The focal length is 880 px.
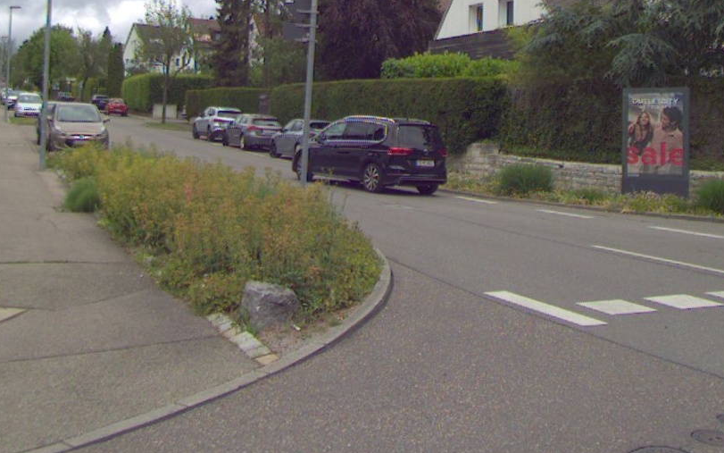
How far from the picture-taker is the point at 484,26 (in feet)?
111

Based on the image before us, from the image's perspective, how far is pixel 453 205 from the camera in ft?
51.8

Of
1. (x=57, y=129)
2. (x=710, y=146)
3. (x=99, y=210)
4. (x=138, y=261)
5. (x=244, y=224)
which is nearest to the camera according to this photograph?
(x=244, y=224)

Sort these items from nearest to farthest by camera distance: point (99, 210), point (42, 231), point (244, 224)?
point (244, 224)
point (42, 231)
point (99, 210)

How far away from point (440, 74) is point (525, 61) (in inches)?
129

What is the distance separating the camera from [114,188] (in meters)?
11.0

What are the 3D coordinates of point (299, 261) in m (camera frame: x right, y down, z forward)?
(-0.57, 0.29, 7.93)

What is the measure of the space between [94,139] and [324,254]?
47.7ft

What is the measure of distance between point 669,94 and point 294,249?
45.9 feet

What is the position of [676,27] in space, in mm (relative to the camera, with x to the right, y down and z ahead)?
(8120, -4964, 22820)

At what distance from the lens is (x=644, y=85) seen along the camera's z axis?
1957cm

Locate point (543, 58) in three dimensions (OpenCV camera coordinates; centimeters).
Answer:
(487, -436, 2370)

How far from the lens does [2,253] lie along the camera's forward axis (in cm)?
955

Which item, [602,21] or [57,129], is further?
[57,129]

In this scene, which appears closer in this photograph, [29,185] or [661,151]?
[29,185]

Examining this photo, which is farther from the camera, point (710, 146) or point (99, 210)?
point (710, 146)

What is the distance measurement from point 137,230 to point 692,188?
1186 cm

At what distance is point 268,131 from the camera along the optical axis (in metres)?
34.8

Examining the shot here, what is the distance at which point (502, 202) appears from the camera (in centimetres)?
1742

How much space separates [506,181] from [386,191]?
3.35m

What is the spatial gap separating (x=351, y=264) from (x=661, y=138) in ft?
42.7

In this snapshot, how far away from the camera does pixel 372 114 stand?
3120cm

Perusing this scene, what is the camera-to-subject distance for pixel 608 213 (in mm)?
16160
